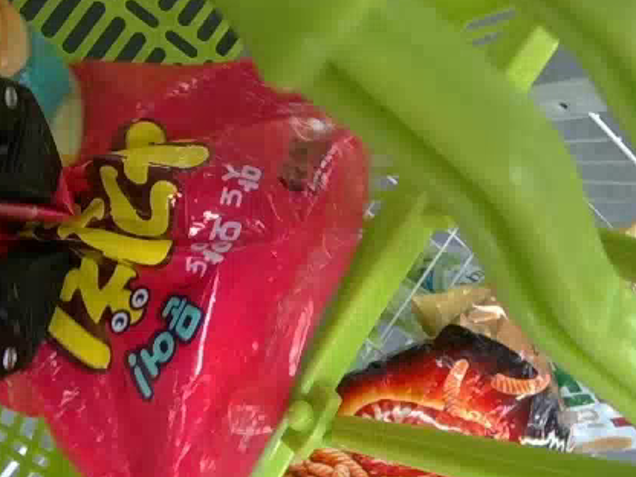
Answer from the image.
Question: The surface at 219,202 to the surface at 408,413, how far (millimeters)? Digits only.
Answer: 259

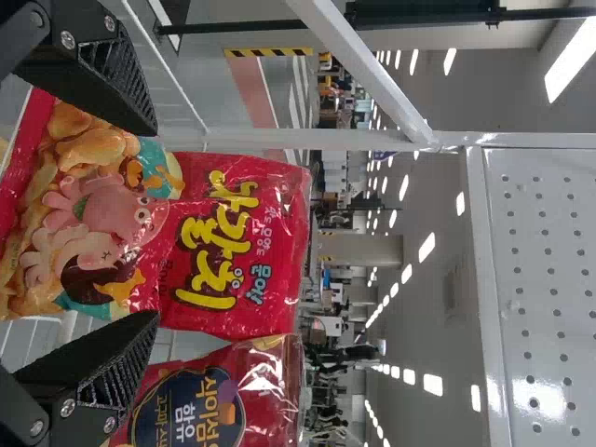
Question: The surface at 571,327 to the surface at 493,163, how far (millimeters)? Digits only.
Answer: 143

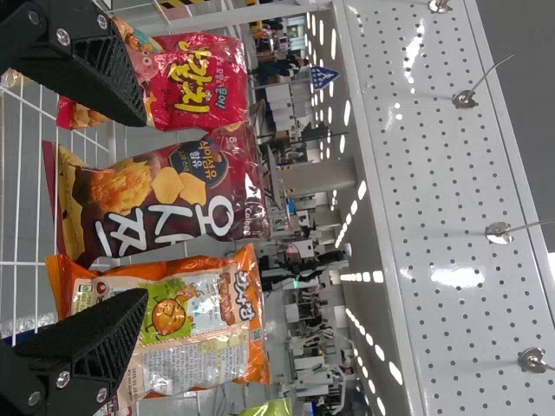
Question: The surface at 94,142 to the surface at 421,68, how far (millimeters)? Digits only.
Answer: 444

